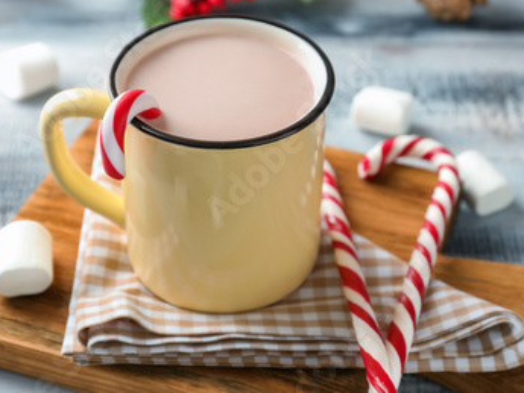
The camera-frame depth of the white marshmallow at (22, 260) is 21.2 inches.
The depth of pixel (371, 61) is 28.4 inches.
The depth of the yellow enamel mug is 19.3 inches.
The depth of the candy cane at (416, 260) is 21.8 inches.
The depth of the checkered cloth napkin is 20.8 inches.
